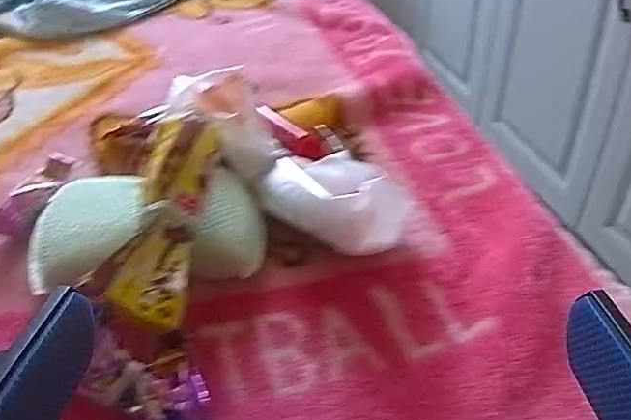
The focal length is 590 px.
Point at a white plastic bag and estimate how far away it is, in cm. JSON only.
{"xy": [337, 198], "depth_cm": 30.8}
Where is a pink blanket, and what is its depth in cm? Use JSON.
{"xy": [396, 403], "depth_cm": 25.5}
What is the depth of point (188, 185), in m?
0.302
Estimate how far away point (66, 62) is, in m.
0.551
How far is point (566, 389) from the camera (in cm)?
25.8
